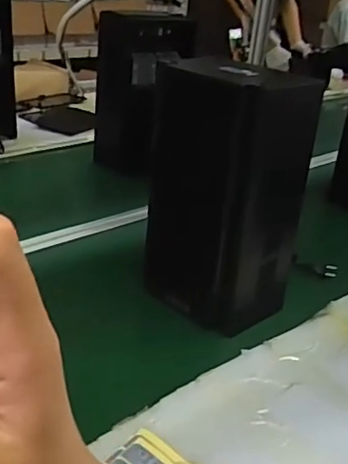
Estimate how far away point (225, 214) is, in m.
0.75
